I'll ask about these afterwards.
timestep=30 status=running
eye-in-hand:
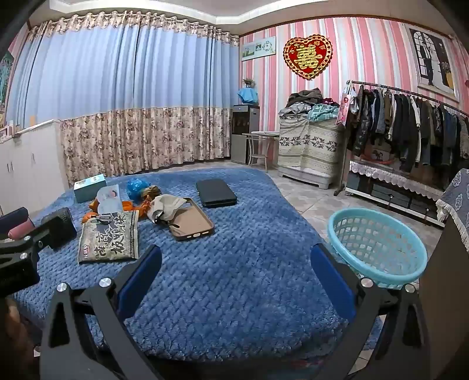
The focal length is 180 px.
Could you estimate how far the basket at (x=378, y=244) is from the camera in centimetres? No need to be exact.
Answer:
approx. 35 cm
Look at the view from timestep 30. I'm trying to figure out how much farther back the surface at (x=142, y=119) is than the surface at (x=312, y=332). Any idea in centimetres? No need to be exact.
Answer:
approx. 200 cm
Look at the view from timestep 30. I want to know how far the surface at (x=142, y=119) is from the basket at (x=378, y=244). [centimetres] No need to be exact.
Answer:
approx. 269 cm
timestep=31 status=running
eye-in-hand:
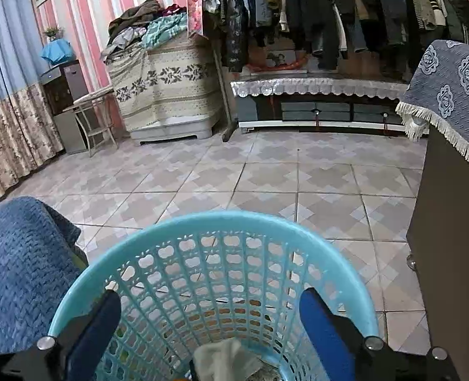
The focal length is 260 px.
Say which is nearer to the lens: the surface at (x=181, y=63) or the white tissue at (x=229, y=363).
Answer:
the white tissue at (x=229, y=363)
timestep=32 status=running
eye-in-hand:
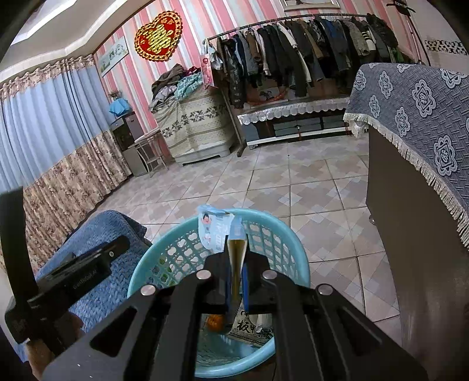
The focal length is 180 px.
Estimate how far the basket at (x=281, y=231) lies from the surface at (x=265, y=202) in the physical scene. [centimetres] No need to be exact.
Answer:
approx. 89 cm
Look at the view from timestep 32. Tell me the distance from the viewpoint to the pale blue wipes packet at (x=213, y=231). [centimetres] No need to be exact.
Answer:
approx. 18 cm
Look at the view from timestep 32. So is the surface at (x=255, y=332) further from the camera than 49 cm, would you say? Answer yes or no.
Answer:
no
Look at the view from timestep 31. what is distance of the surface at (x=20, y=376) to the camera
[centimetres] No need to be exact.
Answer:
approx. 4 cm
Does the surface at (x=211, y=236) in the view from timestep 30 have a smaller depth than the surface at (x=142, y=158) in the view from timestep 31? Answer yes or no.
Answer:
yes
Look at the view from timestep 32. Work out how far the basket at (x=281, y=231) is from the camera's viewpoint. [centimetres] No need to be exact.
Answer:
approx. 23 cm
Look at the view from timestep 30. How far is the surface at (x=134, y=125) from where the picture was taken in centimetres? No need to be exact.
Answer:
approx. 205 cm
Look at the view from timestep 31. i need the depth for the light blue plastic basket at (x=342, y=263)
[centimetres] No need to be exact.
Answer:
approx. 18 cm
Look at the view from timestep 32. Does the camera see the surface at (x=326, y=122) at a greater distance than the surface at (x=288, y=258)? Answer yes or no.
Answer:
yes
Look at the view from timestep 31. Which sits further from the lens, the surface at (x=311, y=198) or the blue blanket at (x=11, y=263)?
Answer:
the surface at (x=311, y=198)
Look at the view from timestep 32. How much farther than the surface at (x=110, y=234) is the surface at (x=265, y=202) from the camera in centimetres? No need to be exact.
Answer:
approx. 73 cm
